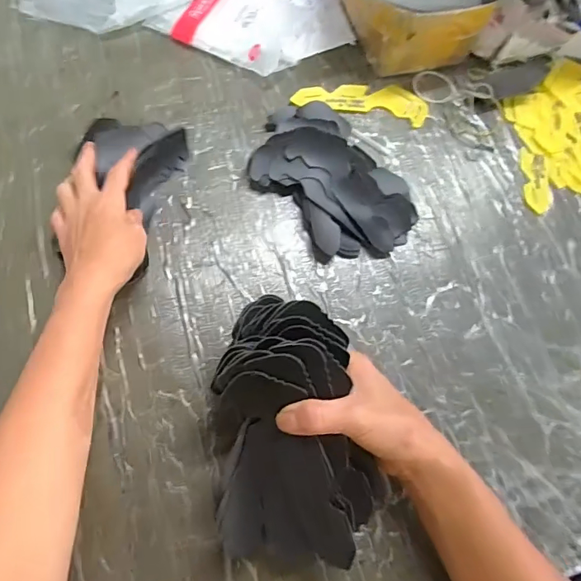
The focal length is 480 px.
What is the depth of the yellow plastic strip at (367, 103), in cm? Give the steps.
Endpoints: (299, 89), (429, 114)
Physical span: about 14.8 cm
Span in the image = sqrt((429 - 299)^2 + (114 - 89)^2) = 132 px
Depth = focal length * physical span / span in the image = 480 * 14.8 / 132 = 53.8 cm
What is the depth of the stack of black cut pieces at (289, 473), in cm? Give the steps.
Endpoints: (277, 296), (290, 563)
Physical span: about 19.3 cm
Span in the image = sqrt((290 - 277)^2 + (563 - 296)^2) = 267 px
Depth = focal length * physical span / span in the image = 480 * 19.3 / 267 = 34.7 cm
